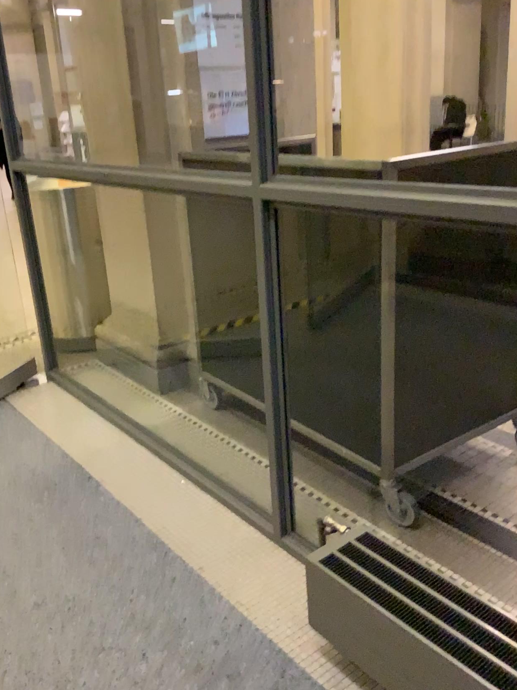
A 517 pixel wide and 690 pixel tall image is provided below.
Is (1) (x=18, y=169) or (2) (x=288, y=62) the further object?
(2) (x=288, y=62)

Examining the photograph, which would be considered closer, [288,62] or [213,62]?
[213,62]

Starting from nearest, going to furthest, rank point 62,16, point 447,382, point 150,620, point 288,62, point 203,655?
point 203,655
point 150,620
point 447,382
point 62,16
point 288,62

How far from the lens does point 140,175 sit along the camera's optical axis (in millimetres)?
2810

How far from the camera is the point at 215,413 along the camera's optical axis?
10.0 feet

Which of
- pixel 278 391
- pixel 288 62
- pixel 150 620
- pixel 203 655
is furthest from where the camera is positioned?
pixel 288 62

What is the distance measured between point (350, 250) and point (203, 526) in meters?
1.04

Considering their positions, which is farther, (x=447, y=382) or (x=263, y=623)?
(x=447, y=382)

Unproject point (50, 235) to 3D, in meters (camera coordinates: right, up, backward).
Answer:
(-1.20, 0.63, -3.79)

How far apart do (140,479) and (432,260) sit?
53.2 inches

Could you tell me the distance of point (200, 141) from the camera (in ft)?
10.2

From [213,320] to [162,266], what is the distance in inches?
22.4

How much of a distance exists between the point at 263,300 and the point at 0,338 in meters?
2.60

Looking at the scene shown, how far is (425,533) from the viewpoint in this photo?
2.23 m

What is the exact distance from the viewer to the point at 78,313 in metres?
3.91

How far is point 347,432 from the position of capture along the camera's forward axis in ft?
7.75

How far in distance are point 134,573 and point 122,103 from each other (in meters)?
2.17

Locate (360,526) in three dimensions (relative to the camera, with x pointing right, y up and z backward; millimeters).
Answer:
(273, -489, -1814)

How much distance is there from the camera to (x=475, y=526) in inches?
86.6

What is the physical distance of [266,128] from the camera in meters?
1.71

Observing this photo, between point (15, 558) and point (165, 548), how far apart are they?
49 cm

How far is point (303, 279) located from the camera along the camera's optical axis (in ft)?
7.69

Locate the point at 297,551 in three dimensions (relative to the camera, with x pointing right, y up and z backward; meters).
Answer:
(0.12, -0.64, -2.09)
